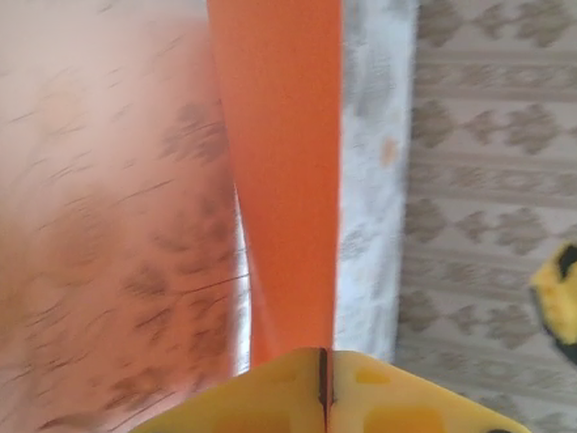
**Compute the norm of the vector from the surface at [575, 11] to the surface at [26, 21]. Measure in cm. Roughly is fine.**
68 cm.

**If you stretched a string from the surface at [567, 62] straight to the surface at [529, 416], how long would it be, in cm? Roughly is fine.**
50 cm.

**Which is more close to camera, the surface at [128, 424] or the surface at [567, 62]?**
The surface at [128, 424].

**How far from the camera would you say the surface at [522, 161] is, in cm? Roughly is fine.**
67 cm.

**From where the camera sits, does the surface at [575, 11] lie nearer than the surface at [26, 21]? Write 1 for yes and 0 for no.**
0

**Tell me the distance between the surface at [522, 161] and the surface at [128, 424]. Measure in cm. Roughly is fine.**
63 cm.

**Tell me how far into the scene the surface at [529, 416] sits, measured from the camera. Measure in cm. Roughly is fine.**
73 cm.

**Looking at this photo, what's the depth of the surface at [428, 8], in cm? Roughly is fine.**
68 cm.

